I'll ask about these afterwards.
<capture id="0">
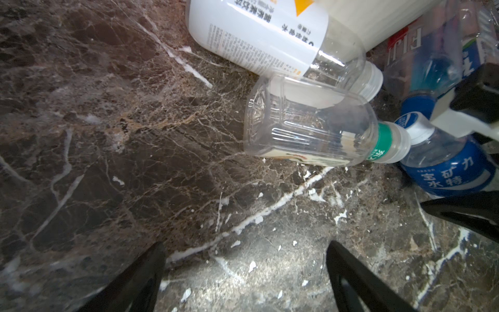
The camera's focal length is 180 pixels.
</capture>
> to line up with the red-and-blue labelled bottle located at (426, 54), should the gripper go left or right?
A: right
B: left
A
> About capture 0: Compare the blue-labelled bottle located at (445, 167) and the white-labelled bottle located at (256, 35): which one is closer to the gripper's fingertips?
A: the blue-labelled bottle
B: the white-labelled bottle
B
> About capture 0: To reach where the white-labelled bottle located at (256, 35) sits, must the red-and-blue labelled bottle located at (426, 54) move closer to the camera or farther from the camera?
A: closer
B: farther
A
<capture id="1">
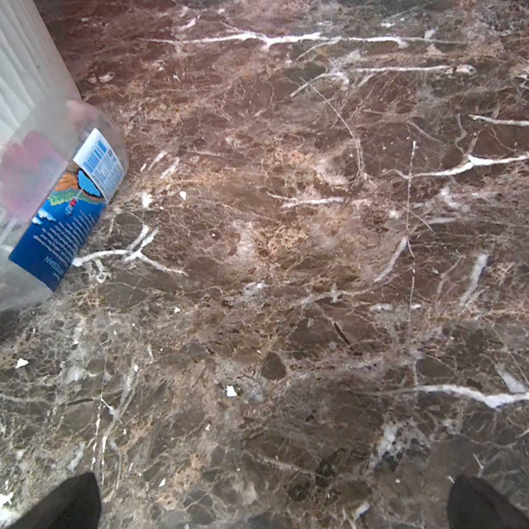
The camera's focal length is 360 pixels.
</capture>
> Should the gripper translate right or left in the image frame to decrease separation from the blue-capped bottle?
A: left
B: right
A
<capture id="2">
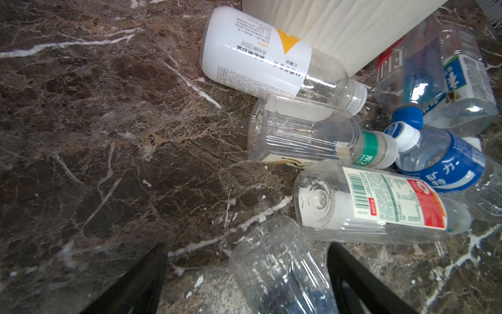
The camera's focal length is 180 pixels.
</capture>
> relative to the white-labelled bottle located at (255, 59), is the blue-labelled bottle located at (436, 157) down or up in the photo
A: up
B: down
B
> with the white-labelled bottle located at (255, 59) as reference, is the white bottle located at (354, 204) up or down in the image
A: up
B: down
B
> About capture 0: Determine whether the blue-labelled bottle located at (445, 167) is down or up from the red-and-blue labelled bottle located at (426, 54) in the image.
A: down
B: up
A
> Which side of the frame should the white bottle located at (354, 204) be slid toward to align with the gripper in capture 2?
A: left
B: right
A
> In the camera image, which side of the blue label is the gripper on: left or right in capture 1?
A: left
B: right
B
